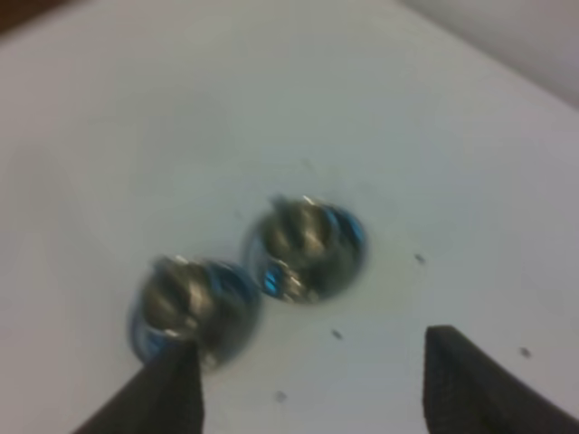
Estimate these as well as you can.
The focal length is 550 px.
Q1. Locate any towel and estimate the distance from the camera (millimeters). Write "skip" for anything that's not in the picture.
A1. skip

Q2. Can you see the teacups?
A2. Yep.

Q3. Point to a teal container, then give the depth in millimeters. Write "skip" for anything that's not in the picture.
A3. skip

